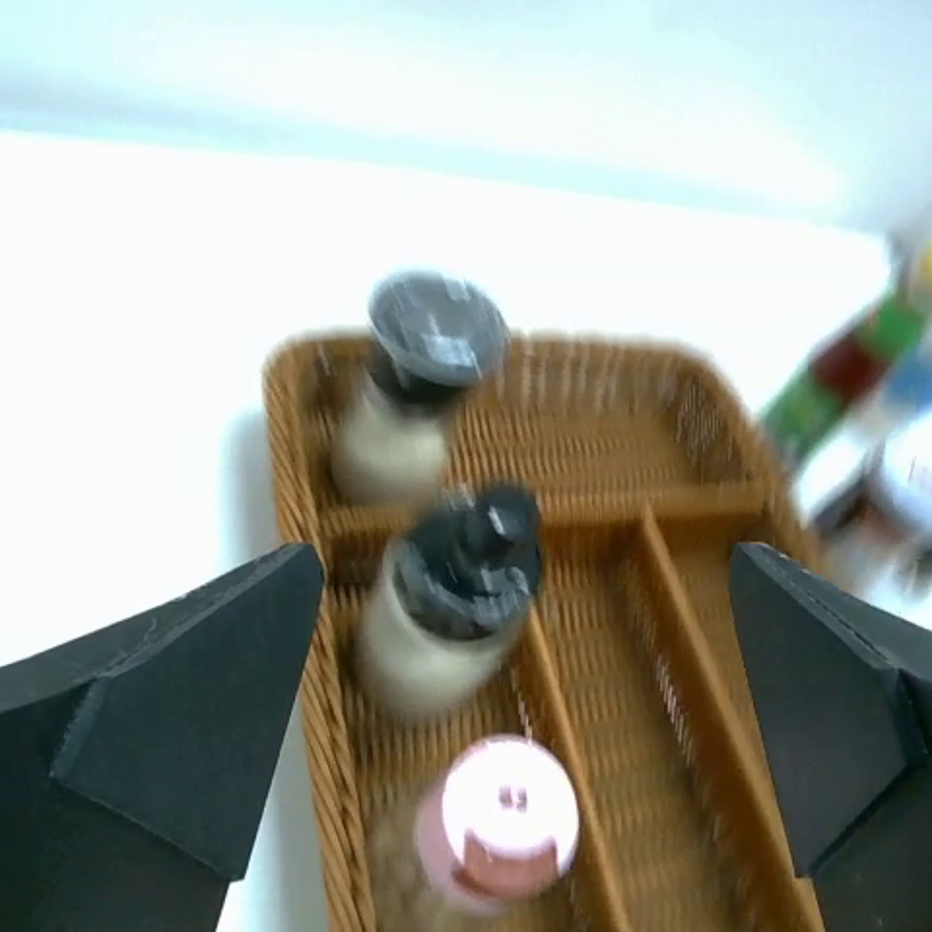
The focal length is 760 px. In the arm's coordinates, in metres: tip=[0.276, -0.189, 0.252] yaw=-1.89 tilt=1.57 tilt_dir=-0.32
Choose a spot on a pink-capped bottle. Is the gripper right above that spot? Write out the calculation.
Pink-capped bottle: pixel (470, 845)
Going straight down, the gripper lands at: (359, 813)
Error right in the picture ≈ 0.028 m
Error up in the picture ≈ -0.021 m
Picture right, in the arm's axes = (cos(yaw), sin(yaw)) = (cos(-1.89), sin(-1.89)) = (-0.314, -0.949)
Picture up, in the arm's axes = (-sin(yaw), cos(yaw)) = (0.949, -0.314)
Move = error right × picture right + error up × picture up = 0.028 × (-0.314, -0.949) + (-0.021) × (0.949, -0.314) = (-0.029, -0.020) m
Target = tip + move = (0.276, -0.189) + (-0.029, -0.020) = (0.247, -0.209) m
Distance to move = √((-0.029)² + (-0.020)²) = 0.035 m
Lined up (within 0.02 m)? 0.035 ≥ 0.02, so no
